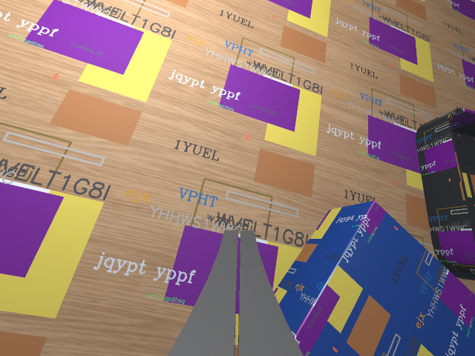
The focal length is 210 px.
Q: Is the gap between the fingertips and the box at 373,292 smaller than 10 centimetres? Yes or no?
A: No.
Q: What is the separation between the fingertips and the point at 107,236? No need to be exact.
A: About 18 centimetres from the point at 107,236.
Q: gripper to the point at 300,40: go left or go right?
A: The answer is right.
